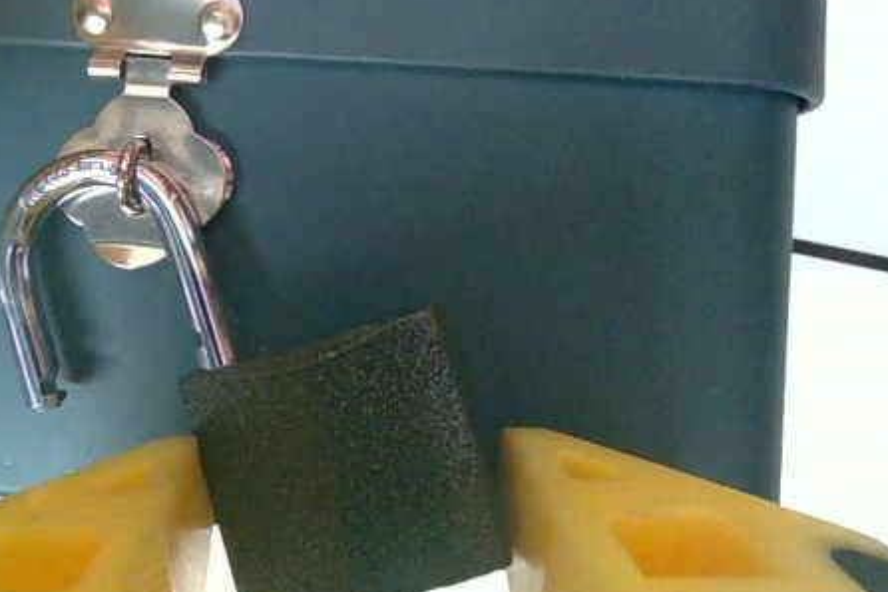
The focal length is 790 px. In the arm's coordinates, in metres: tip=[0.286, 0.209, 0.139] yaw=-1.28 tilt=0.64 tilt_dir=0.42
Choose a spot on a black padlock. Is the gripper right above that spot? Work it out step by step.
Black padlock: pixel (345, 463)
Going straight down, the gripper lands at: (351, 474)
Offset right in the image ≈ 0.001 m
Offset up in the image ≈ 0.003 m
Image right, in the arm's axes = (cos(yaw), sin(yaw)) = (cos(-1.28), sin(-1.28)) = (0.287, -0.958)
Image up, in the arm's axes = (-sin(yaw), cos(yaw)) = (0.958, 0.287)
Move = offset right × image right + offset up × image up = 0.001 × (0.287, -0.958) + 0.003 × (0.958, 0.287) = (0.003, 0.000) m
Goal = tip + move = (0.286, 0.209) + (0.003, 0.000) = (0.289, 0.209) m
Distance to move = √(0.003² + 0.000²) = 0.003 m
Lined up (within 0.02 m)? 0.003 < 0.02, so yes
